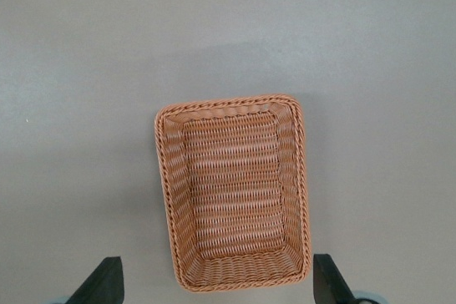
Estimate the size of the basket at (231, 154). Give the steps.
Actual span ~ 32.4 cm
Edges: (226, 99), (244, 287)
Span in pixels = sqrt((244 - 226)**2 + (287 - 99)**2) = 189 px
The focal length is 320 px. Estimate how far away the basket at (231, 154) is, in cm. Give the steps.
Depth = focal length * actual span / span in pixels = 320 * 32.4 / 189 = 54.9 cm
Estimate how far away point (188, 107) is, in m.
0.542
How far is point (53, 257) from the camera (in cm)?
62.9
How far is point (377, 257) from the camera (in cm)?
63.3
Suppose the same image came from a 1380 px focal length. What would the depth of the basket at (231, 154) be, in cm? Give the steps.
Depth = focal length * actual span / span in pixels = 1380 * 32.4 / 189 = 236.6 cm
